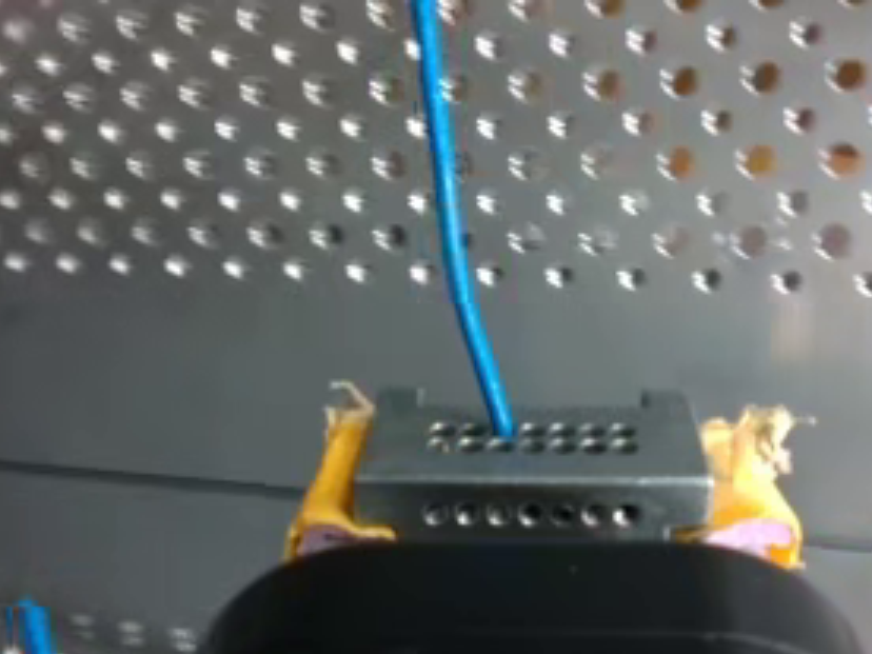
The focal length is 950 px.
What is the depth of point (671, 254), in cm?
27.4
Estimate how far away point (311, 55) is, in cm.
28.6
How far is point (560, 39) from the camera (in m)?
0.272
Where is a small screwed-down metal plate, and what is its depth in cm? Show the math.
Pixel: (598, 475)
Endpoints: (361, 464), (706, 464)
Size in the image = 706 - 361 = 345 px
Physical size ≈ 4.1 cm
Distance = focal length × physical size / size in the image = 950 × 4.1 / 345 = 11.3 cm
